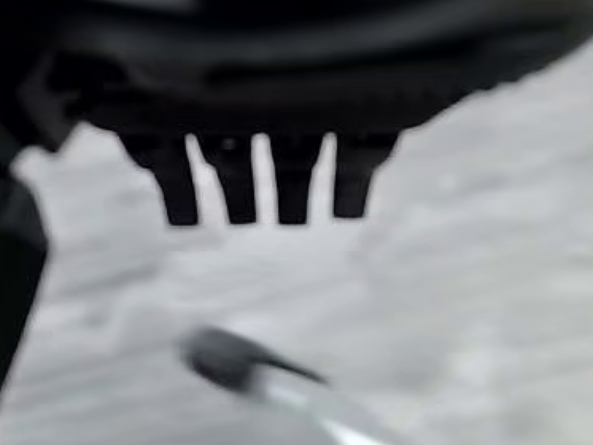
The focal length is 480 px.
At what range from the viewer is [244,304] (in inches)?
23.95

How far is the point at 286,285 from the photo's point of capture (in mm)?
609

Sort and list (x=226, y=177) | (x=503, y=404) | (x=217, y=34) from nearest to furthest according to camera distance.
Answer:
(x=217, y=34), (x=226, y=177), (x=503, y=404)

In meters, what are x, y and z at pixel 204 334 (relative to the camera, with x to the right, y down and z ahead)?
(-0.118, 0.144, 0.603)

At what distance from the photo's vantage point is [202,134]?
3.37 inches

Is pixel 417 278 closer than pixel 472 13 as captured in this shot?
No

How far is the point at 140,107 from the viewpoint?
7.3 centimetres

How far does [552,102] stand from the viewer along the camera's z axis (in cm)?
61.3

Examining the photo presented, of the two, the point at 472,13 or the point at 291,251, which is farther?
the point at 291,251

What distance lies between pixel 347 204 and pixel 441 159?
513mm

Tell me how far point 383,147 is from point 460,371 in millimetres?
543

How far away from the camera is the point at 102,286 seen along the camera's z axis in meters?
0.64

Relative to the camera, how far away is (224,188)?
0.471ft

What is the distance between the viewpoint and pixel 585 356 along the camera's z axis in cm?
56.3

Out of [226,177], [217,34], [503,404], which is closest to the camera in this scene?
[217,34]

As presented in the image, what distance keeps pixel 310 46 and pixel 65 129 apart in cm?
4.3

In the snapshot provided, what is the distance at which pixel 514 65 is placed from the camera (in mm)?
63

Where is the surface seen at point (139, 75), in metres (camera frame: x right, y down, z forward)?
(-0.020, -0.019, 0.062)

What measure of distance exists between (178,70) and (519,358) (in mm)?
606

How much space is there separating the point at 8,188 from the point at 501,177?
24.12 inches

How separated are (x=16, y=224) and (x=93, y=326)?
0.62 m

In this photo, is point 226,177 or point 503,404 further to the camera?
point 503,404

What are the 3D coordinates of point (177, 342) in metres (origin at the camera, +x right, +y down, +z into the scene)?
(-0.154, 0.155, 0.607)
